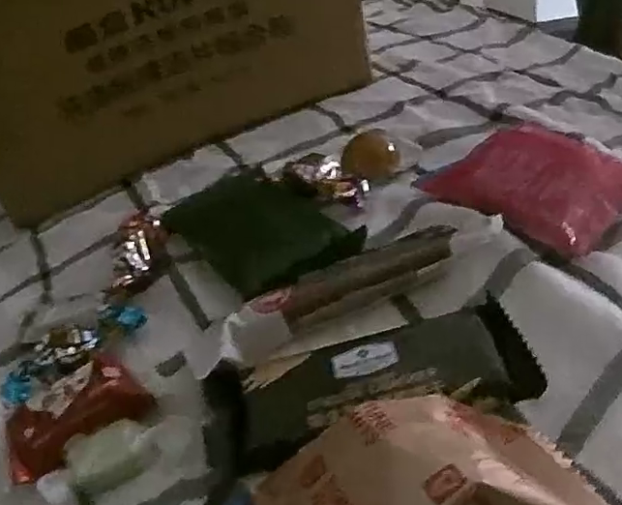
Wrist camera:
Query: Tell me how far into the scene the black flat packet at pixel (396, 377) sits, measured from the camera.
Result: Around 0.157 meters
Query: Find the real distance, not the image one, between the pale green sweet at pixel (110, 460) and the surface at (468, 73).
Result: Around 0.284 meters
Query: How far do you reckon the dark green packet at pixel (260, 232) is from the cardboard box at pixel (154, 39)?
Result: Around 0.135 meters
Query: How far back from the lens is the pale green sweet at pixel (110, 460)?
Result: Around 0.160 meters
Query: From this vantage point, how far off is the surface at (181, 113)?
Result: Around 0.315 meters
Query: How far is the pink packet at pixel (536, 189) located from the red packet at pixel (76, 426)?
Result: Around 0.173 meters
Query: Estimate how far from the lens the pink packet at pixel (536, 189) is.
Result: Around 0.202 meters
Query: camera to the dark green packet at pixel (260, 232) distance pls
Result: Around 0.229 meters
